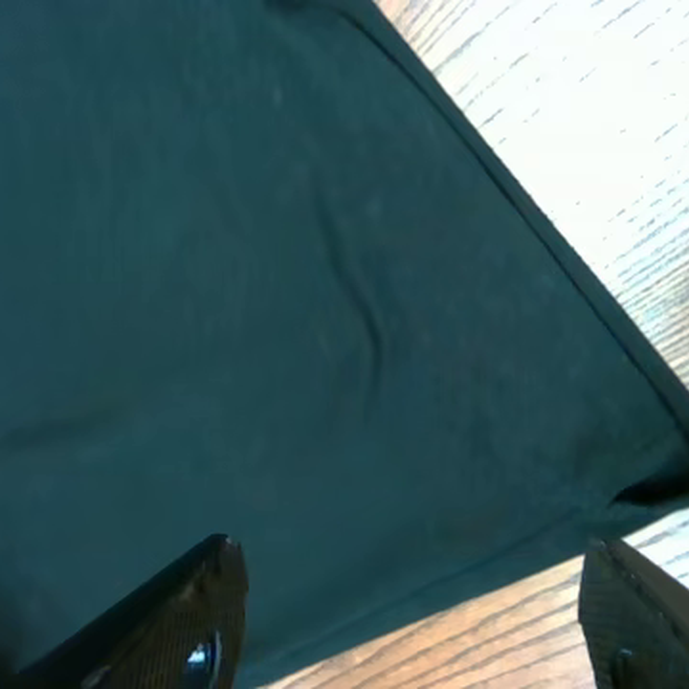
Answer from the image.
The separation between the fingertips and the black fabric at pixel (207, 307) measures twenty-five centimetres.
